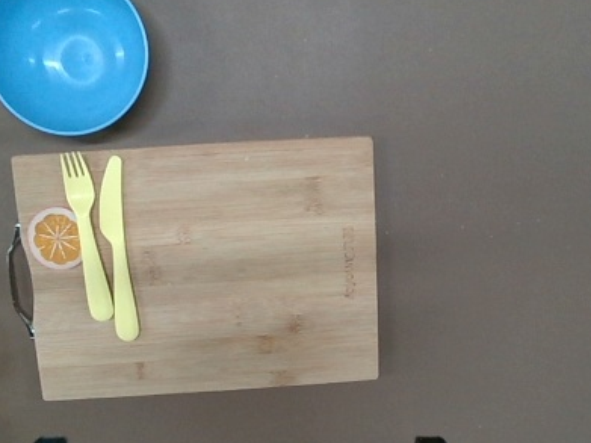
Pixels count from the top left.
Does the orange at [52, 236] lie within pixel columns 0 to width / 2?
Answer: Yes
If the orange at [52, 236] were pushed sideways toward the image's middle, would it go left or right?
Answer: Right
